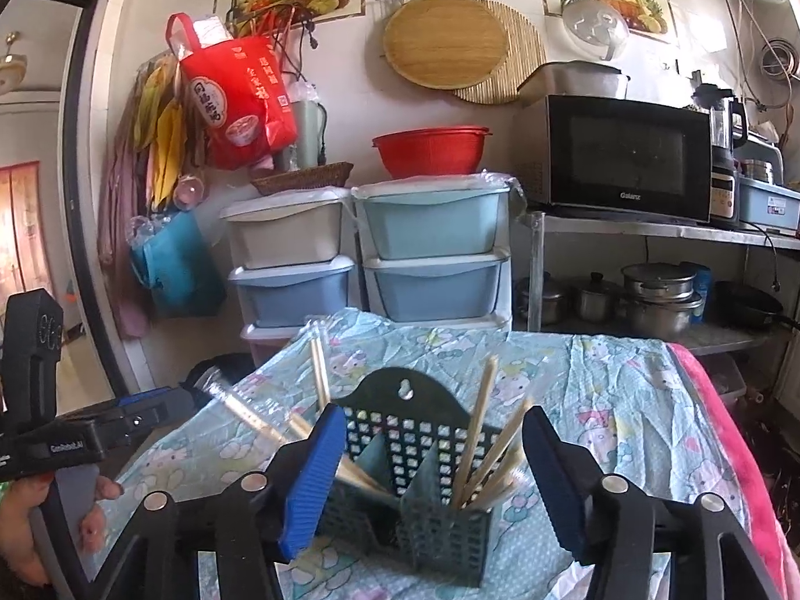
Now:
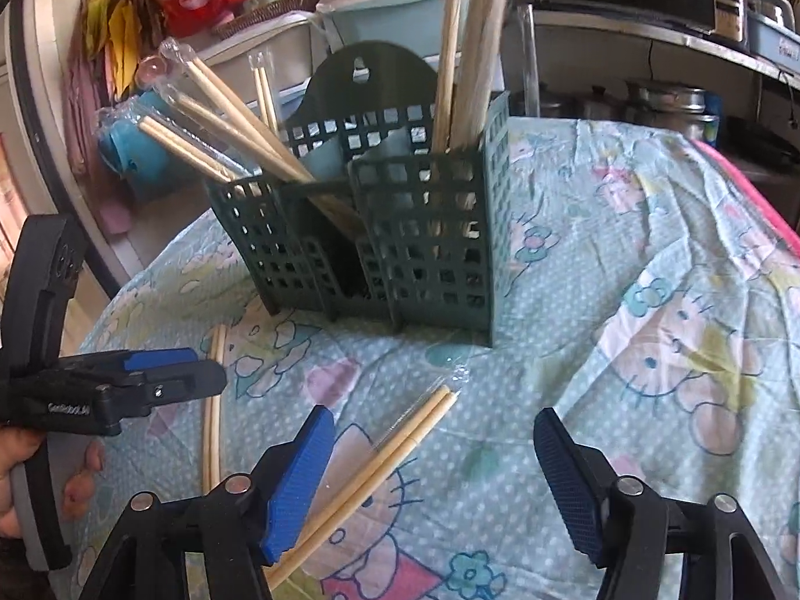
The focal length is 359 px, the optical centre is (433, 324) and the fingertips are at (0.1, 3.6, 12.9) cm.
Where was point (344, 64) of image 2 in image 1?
[393, 378]
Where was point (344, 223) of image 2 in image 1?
[384, 499]
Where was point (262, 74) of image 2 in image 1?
[318, 346]
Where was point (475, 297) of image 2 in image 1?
[473, 559]
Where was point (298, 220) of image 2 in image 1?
[354, 503]
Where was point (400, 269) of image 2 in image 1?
[423, 537]
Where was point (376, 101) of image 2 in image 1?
[415, 415]
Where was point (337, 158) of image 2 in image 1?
[381, 453]
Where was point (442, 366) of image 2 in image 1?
out of view
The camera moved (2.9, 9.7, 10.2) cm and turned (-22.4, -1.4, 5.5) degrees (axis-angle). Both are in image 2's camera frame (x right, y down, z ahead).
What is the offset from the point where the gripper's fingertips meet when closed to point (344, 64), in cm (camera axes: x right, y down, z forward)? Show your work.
In image 1: (393, 378)
Lens distortion: too large to triangulate
Depth by eye ≈ 17.3 cm
Right of the camera ≈ -5.5 cm
Down from the camera ≈ -16.0 cm
Offset = (right, down, depth) - fingertips = (-5.5, -16.0, 17.3) - (0.1, 3.6, 12.9) = (-5.6, -19.6, 4.4) cm
Would closing now pinch that exact spot? no
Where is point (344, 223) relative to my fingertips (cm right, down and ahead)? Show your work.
In image 1: (384, 499)
Lens distortion: too large to triangulate
Depth by eye ≈ 18.0 cm
Right of the camera ≈ -4.7 cm
Down from the camera ≈ -5.3 cm
Offset = (right, down, depth) - fingertips = (-4.7, -5.3, 18.0) - (0.1, 3.6, 12.9) = (-4.8, -8.9, 5.1) cm
Would closing now pinch that exact spot? no
